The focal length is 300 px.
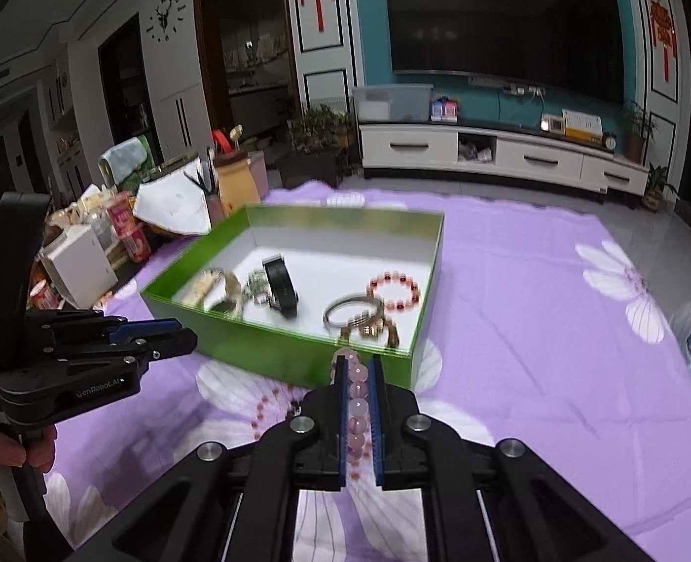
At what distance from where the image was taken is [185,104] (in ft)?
7.25

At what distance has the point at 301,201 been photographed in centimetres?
58.1

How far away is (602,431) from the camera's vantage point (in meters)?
0.16

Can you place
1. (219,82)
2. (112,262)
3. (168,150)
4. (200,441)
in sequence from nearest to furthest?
(200,441), (112,262), (219,82), (168,150)

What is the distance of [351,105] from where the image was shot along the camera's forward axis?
1.92 m

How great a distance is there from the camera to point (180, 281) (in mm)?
320

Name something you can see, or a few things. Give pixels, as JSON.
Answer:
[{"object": "pink bead bracelet", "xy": [357, 401]}]

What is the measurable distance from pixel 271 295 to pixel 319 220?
113 mm

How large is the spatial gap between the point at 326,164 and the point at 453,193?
0.78 meters

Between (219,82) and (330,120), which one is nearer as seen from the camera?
(330,120)

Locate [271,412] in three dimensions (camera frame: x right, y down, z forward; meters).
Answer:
(-0.062, 0.108, 0.230)

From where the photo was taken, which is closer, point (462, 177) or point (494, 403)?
point (494, 403)

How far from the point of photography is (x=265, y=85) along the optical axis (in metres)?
3.10

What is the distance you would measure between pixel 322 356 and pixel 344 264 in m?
0.20

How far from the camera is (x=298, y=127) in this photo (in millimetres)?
1902

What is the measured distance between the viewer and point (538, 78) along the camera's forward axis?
1340 millimetres

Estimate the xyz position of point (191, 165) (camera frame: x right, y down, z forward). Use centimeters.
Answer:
(-32.6, -24.3, 54.6)

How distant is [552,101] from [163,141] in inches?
136.15
